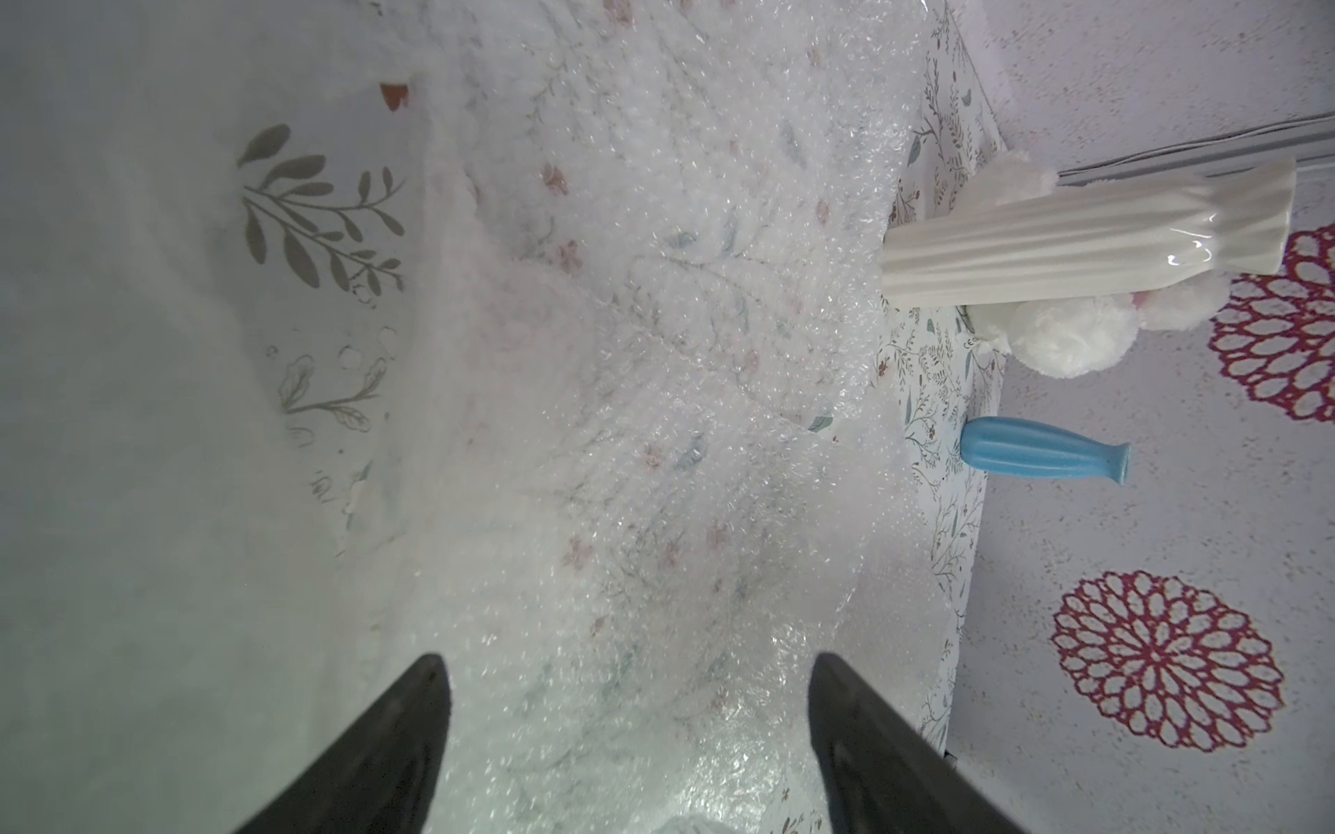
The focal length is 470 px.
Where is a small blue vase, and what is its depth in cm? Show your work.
Location: (1003, 444)
Edge pixels: (1041, 477), (1048, 425)
Apparent size = sqrt((1048 - 1041)**2 + (477 - 425)**2) = 52 px
True size ~ 5.0 cm
Depth = focal length * true size / apparent size = 470 * 5.0 / 52 = 45.2 cm
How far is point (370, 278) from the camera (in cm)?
13.5
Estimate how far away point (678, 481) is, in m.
0.221
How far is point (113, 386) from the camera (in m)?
0.105
